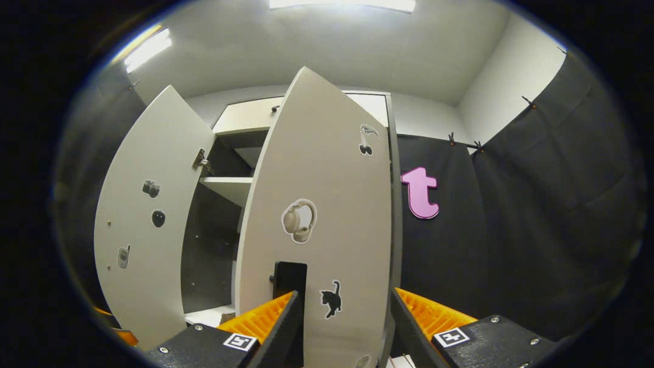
Determine the distance from the surface at column 375, row 177 to the surface at column 269, row 79.
A) 2.058 m
B) 1.171 m

A

Check: the surface at column 450, row 103 nearer than 0.76 m to camera?
A) No
B) Yes

A

The surface at column 449, row 216 from the surface at column 420, row 75, distance?
A) 1.632 m
B) 4.772 m
C) 0.955 m
D) 2.791 m

A

Depth to the surface at column 449, row 216, please.
A) 0.350 m
B) 0.753 m
C) 0.163 m

B

